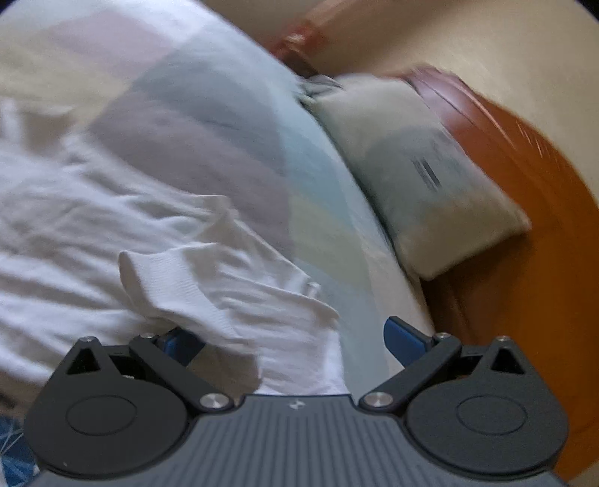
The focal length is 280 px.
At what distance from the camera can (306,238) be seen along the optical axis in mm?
331

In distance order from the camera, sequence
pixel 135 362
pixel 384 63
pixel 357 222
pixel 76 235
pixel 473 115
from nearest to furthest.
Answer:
pixel 135 362 < pixel 76 235 < pixel 357 222 < pixel 473 115 < pixel 384 63

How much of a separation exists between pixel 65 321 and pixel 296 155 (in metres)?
0.423

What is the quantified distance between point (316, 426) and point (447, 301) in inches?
27.12

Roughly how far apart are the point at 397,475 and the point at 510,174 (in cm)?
95.6

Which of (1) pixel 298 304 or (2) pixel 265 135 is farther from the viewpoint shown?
(2) pixel 265 135

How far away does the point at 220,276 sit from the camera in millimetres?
191

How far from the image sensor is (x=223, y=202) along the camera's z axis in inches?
9.25

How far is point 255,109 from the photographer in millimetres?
432

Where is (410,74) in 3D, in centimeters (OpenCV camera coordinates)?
(61.1, -94.5, 117.2)

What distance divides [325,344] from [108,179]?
221 mm

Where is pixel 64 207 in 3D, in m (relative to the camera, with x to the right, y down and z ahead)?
(-0.133, -0.026, 0.118)

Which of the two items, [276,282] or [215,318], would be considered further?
[276,282]

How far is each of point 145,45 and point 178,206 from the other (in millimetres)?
297

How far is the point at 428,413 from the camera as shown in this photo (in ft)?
0.170

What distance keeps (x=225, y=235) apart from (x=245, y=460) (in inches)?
7.38

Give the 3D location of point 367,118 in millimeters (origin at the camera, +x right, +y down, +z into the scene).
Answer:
(196, -367, 685)

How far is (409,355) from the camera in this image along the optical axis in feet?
0.358

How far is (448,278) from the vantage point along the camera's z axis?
65.9 cm

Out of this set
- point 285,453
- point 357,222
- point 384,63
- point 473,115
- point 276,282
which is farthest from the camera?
point 384,63

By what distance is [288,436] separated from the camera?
0.048 metres

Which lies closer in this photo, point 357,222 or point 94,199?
point 94,199

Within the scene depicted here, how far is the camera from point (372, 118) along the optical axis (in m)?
0.680
